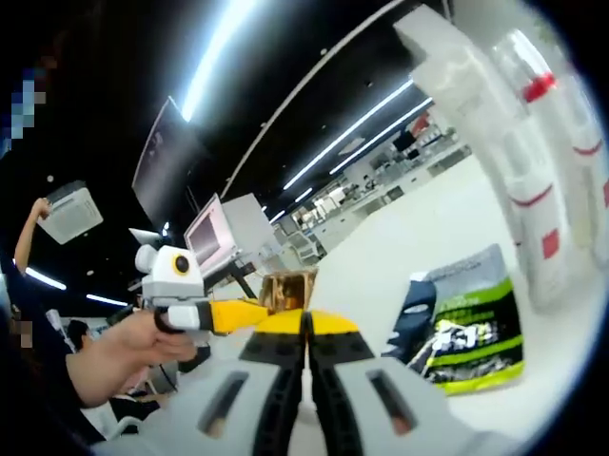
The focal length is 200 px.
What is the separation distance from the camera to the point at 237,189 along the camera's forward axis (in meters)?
4.769

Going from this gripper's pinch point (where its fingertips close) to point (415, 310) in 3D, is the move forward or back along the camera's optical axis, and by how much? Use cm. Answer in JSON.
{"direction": "forward", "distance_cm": 3.4}

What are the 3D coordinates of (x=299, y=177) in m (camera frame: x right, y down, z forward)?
(-0.129, -1.360, 5.536)

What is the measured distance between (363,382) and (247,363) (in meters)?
0.044

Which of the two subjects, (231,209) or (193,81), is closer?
(193,81)

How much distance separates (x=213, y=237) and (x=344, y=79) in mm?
3307

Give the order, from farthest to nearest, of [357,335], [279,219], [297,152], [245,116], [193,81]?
1. [279,219]
2. [297,152]
3. [245,116]
4. [193,81]
5. [357,335]

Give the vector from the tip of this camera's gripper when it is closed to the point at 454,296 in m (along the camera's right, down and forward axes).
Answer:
(0.127, 0.010, 0.008)

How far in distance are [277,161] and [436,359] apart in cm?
470.6

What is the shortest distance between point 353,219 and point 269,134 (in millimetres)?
2157

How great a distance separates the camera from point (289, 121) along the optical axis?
324.0 centimetres

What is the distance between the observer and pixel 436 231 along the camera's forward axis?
12.36 inches

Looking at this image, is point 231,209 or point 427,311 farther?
point 231,209

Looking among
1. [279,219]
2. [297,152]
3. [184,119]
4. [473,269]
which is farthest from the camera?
[279,219]

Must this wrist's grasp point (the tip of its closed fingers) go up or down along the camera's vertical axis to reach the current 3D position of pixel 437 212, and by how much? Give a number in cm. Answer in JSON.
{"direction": "up", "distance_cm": 8.6}

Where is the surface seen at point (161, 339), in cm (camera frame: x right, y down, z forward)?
(-16.0, 12.9, 15.4)

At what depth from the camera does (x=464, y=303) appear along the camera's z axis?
11.9 cm

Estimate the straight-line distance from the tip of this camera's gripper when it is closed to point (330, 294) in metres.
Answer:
0.255

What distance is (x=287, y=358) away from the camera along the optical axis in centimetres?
6.8

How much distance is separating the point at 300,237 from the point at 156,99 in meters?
3.061

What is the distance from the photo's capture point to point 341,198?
5.272m

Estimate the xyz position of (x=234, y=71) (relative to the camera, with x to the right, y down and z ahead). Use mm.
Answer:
(-788, -1752, 1674)

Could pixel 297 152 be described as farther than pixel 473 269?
Yes

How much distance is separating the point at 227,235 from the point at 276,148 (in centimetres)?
363.8

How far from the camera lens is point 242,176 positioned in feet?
14.134

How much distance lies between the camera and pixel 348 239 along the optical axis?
0.805m

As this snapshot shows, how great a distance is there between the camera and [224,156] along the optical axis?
3212 mm
